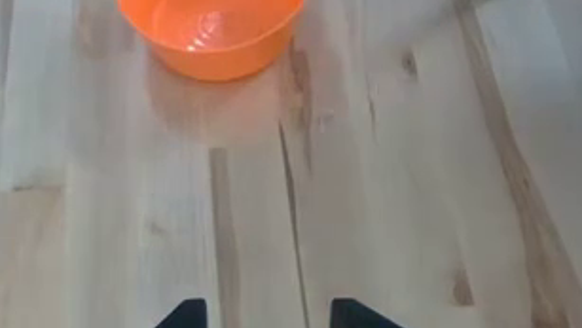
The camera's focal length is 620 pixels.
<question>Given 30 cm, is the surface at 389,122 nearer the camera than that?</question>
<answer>No.</answer>
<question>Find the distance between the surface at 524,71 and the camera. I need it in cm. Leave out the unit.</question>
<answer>39.4</answer>
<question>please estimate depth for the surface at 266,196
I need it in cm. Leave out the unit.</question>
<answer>35.5</answer>
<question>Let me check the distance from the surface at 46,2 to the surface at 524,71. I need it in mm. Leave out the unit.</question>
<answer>318</answer>
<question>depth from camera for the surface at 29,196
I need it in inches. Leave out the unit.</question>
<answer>14.0</answer>
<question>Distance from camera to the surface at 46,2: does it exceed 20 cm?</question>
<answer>Yes.</answer>
